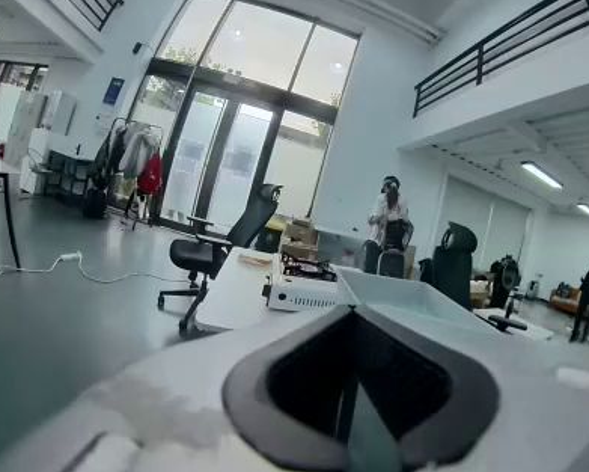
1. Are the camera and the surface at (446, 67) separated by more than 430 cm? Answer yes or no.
no
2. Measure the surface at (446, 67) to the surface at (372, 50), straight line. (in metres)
I get 1.395 m.
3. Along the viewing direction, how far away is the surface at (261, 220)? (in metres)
Around 1.788 m.
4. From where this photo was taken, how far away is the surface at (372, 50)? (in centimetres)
294.4 cm or so.
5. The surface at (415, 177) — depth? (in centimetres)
Somewhere near 339.5 cm.
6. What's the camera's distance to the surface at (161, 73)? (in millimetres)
It's 3107 mm away.
